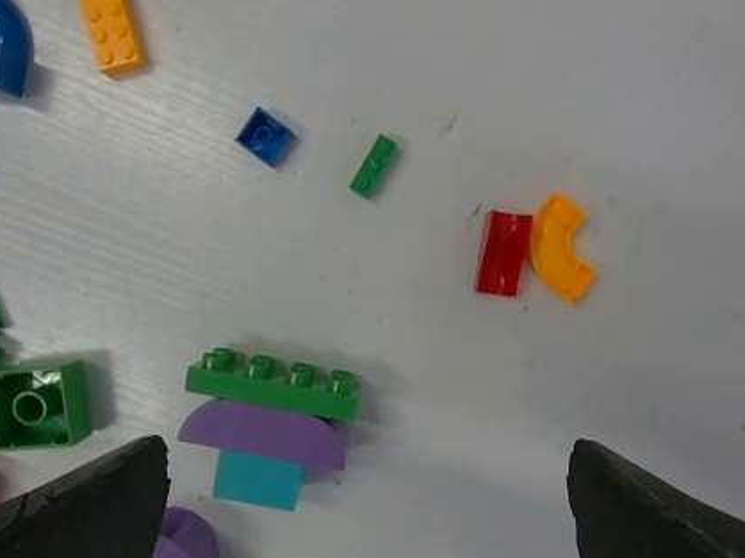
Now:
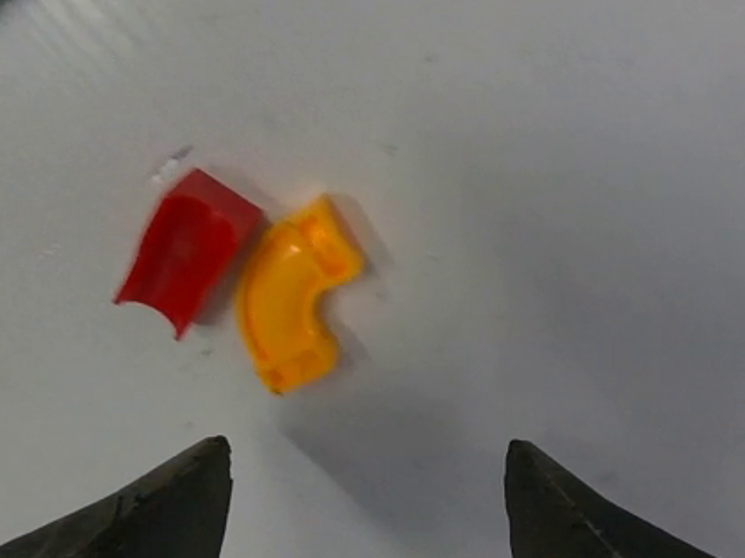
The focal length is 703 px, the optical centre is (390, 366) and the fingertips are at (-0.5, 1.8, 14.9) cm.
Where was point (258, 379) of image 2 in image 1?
[560, 299]
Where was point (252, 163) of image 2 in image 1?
[512, 197]
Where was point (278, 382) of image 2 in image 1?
[571, 294]
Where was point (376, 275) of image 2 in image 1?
[590, 222]
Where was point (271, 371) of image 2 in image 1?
[565, 291]
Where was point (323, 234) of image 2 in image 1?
[558, 208]
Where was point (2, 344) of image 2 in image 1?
[419, 362]
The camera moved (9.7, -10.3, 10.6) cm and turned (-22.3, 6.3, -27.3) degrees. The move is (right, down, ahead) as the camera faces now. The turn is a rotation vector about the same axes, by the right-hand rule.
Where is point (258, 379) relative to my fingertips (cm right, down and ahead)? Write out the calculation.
Match in image 1: (560, 299)
Lens distortion: small
Without the rotation = (560, 299) rotated by (22.3, -6.3, 27.3) degrees = (574, 92)
Disparity in x = 574 − 258 = 316 px
Pixels from centre = 574 − 390 = 184 px
Depth = (focal length × move right − pixels from centre × move ahead) / disparity = (703 × 9.7 − 184 × 10.6) / 316 = (6819.1 − 1950.4) / 316 = 4868.7 / 316 = 15.4 cm
Right of the camera = (x − centre x) × depth / focal length = (258 − 390) × 15.4 / 703 = -2.9 cm
Down from the camera = (y − centre y) × depth / focal length = (379 − 366) × 15.4 / 703 = 0.3 cm
From the fingertips = (right, down, depth) − fingertips = (-2.9, 0.3, 15.4) − (-0.5, 1.8, 14.9) = (-2.4, -1.5, 0.5) cm
Between the fingers? maybe
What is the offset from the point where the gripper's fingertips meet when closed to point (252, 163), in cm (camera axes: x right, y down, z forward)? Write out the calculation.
Match in image 1: (512, 197)
Lens distortion: small
Without the rotation = (512, 197) rotated by (22.3, -6.3, 27.3) degrees = (593, -47)
Disparity in x = 593 − 252 = 341 px
Pixels from centre = 593 − 390 = 203 px
Depth = (focal length × move right − pixels from centre × move ahead) / disparity = (703 × 9.7 − 203 × 10.6) / 341 = (6819.1 − 2151.8) / 341 = 4667.3 / 341 = 13.7 cm
Right of the camera = (x − centre x) × depth / focal length = (252 − 390) × 13.7 / 703 = -2.7 cm
Down from the camera = (y − centre y) × depth / focal length = (163 − 366) × 13.7 / 703 = -4.0 cm
From the fingertips = (right, down, depth) − fingertips = (-2.7, -4.0, 13.7) − (-0.5, 1.8, 14.9) = (-2.2, -5.8, -1.2) cm
Between the fingers? no
